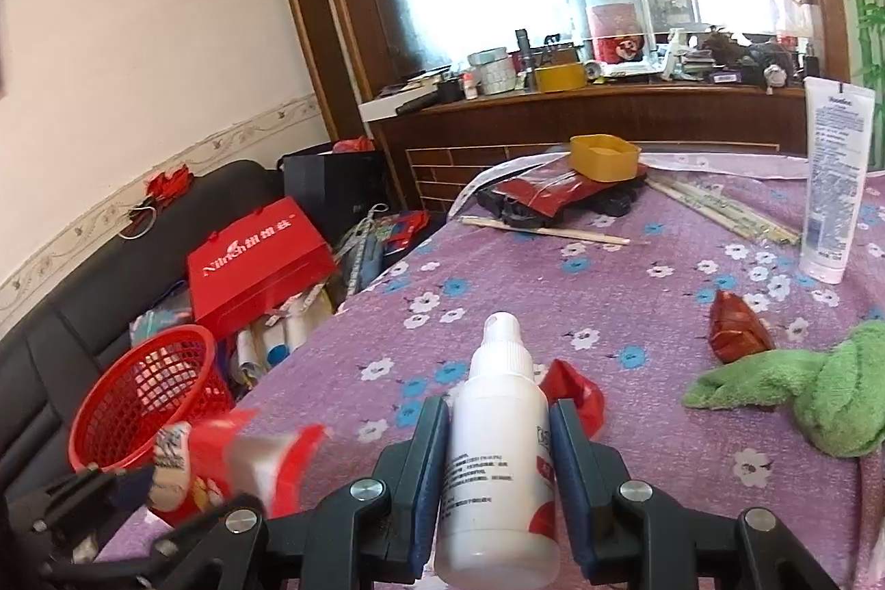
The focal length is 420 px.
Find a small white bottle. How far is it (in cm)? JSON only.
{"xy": [499, 471], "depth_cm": 8.8}
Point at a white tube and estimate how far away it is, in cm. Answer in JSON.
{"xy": [831, 170], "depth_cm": 22.7}
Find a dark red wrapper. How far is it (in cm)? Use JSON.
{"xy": [739, 335], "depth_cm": 19.4}
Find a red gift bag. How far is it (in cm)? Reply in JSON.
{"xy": [257, 265], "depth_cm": 83.4}
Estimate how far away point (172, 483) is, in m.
0.139
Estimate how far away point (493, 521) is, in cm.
7.9
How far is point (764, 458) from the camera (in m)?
0.172
